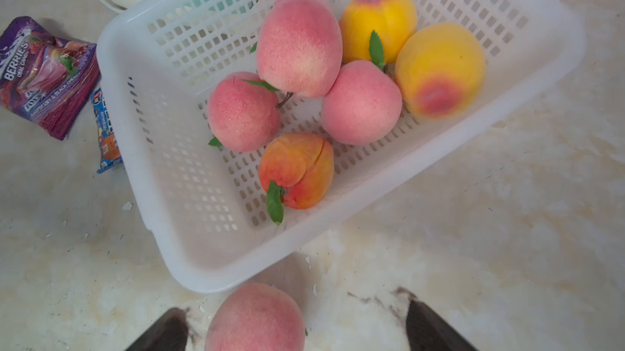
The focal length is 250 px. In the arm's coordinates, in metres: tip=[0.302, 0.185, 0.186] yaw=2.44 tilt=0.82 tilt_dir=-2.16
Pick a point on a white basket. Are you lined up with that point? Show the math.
White basket: pixel (184, 199)
Where the gripper would land if lowered straight down: (317, 292)
Error right in the picture ≈ -0.108 m
Error up in the picture ≈ 0.071 m
Picture right, in the arm's axes = (cos(yaw), sin(yaw)) = (cos(2.44), sin(2.44)) = (-0.764, 0.645)
Picture up, in the arm's axes = (-sin(yaw), cos(yaw)) = (-0.645, -0.764)
Move = error right * picture right + error up * picture up = -0.108 * (-0.764, 0.645) + 0.071 * (-0.645, -0.764) = (0.037, -0.124) m
New position = tip + move = (0.302, 0.185) + (0.037, -0.124) = (0.339, 0.061) m
Length of the move = sqrt(0.037^2 + (-0.124)^2) = 0.129 m
Lined up (within 0.02 m)? 0.129 >= 0.02, so no
